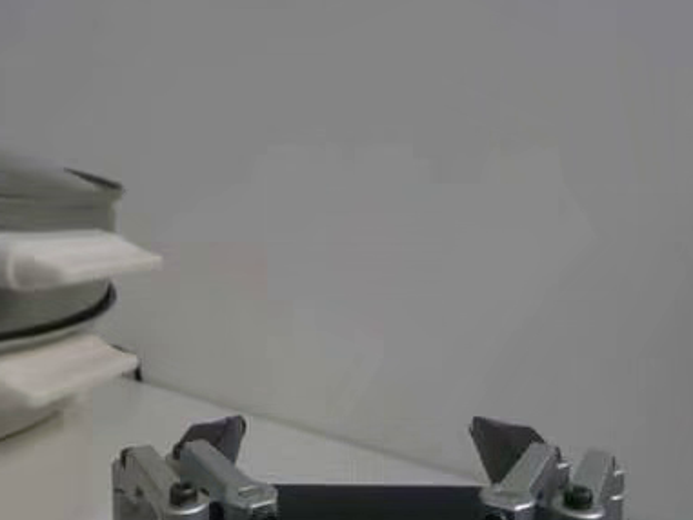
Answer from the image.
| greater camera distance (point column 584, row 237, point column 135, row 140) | point column 135, row 140 |
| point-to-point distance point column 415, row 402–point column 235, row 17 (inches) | 15.8 |
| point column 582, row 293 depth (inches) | 20.1 |
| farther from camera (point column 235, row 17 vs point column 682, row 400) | point column 235, row 17 |
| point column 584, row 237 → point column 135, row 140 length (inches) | 17.4 |
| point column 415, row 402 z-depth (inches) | 22.0 |
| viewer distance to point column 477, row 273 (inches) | 21.0 |
